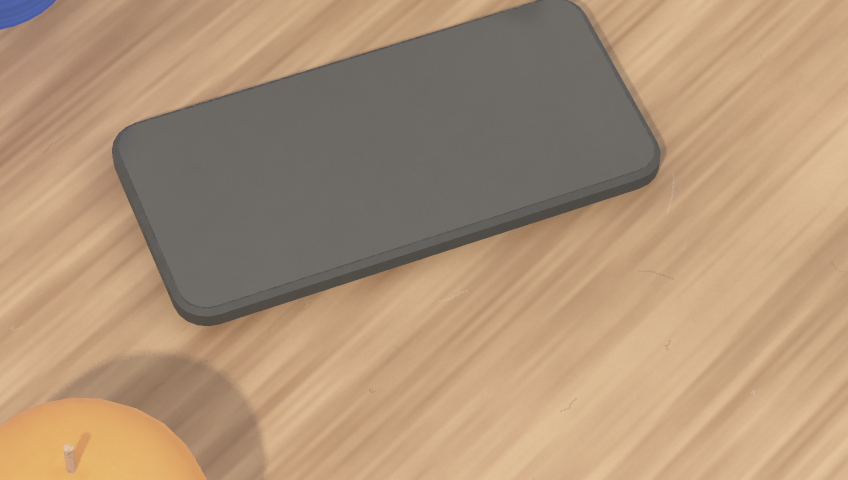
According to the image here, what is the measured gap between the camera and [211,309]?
832 millimetres

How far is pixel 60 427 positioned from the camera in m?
0.743

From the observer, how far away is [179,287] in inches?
32.91

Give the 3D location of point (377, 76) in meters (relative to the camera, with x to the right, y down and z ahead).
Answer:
(-0.014, -0.049, 0.881)

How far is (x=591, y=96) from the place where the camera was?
2.880 feet

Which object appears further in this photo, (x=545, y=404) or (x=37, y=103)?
(x=37, y=103)

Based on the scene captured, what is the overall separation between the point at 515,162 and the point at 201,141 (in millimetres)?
92

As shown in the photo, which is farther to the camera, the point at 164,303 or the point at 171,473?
the point at 164,303

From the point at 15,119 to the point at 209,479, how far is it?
0.139 m

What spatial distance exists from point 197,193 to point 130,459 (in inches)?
5.32

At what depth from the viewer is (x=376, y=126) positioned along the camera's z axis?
0.870 m

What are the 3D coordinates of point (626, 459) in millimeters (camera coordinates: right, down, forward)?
(56, 61, 816)

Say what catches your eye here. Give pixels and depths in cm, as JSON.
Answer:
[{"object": "phone", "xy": [382, 160], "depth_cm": 86.3}]

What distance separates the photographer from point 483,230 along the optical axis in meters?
0.852

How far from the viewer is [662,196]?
86.7cm

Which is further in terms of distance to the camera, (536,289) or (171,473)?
(536,289)

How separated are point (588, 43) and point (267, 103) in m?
0.099

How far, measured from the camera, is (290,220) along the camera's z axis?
85.0 cm
